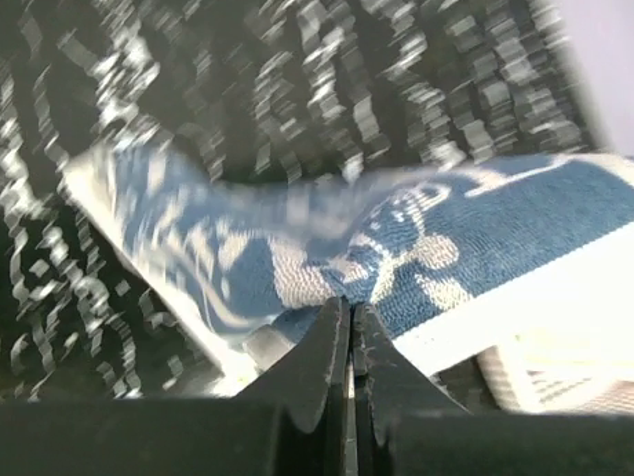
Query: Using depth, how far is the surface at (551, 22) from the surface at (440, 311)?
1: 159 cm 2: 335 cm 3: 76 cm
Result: 3
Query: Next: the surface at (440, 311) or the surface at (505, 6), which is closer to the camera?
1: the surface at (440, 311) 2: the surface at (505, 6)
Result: 1
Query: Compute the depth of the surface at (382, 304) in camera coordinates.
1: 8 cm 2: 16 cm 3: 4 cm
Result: 2
